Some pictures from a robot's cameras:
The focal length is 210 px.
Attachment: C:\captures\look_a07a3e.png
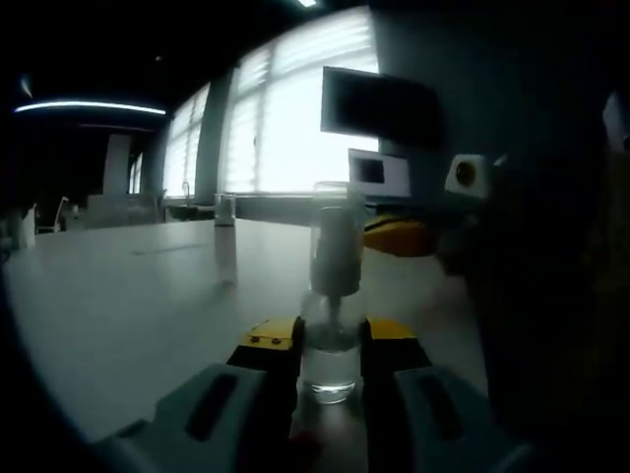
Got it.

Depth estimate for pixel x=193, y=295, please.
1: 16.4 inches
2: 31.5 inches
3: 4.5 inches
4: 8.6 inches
4
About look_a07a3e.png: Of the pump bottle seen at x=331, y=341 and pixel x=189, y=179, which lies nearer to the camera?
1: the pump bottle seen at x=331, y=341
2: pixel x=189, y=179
1
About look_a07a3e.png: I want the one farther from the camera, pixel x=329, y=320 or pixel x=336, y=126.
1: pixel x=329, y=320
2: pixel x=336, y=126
2
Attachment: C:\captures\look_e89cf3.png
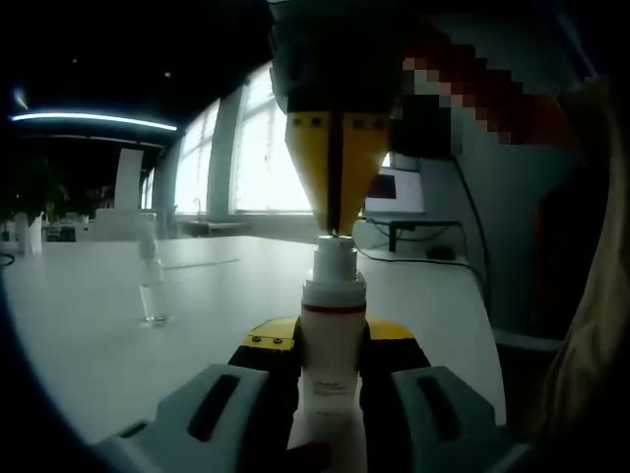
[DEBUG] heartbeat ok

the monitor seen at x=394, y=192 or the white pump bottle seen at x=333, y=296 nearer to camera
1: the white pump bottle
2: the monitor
1
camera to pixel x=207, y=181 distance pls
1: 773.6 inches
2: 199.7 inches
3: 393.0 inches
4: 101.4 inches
4
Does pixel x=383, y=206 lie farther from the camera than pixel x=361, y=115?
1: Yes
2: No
1
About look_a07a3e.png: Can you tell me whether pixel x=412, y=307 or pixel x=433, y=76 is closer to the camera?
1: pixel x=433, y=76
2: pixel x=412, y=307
2
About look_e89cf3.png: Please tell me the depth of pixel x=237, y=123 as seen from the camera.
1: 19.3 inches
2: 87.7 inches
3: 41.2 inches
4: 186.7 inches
2
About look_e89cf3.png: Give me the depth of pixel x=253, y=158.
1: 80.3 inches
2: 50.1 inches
1
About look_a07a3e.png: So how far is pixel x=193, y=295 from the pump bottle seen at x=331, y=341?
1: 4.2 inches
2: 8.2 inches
2
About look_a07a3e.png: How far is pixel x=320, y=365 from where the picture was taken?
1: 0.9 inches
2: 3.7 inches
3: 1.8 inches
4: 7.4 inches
2
